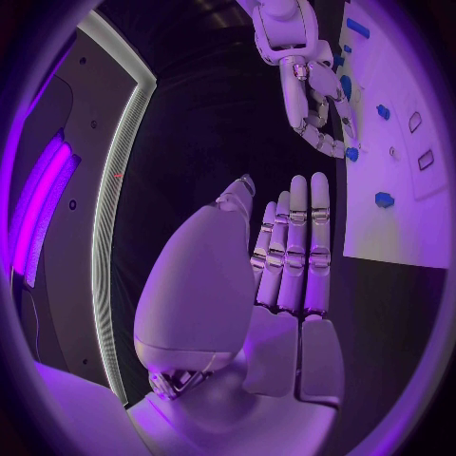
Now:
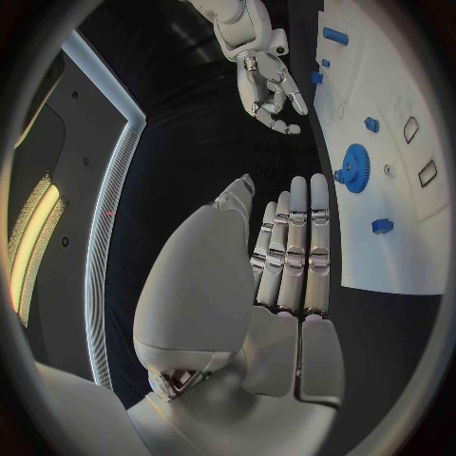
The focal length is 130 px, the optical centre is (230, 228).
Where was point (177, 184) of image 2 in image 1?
[188, 146]
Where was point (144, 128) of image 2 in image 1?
[155, 90]
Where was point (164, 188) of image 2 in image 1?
[175, 150]
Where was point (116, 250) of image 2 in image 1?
[123, 211]
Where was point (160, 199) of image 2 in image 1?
[170, 161]
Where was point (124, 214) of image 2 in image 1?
[133, 176]
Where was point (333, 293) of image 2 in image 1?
[336, 261]
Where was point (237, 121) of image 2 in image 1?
[252, 88]
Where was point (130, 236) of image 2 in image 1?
[138, 197]
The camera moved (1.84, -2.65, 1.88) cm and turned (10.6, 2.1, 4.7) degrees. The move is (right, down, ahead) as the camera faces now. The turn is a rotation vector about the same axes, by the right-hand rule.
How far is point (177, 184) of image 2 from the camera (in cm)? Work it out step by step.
In image 1: (188, 146)
Lens distortion: too large to triangulate
Estimated depth ~ 83.0 cm
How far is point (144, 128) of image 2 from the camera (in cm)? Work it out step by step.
In image 1: (155, 90)
Lens distortion: too large to triangulate
Estimated depth ~ 125.9 cm
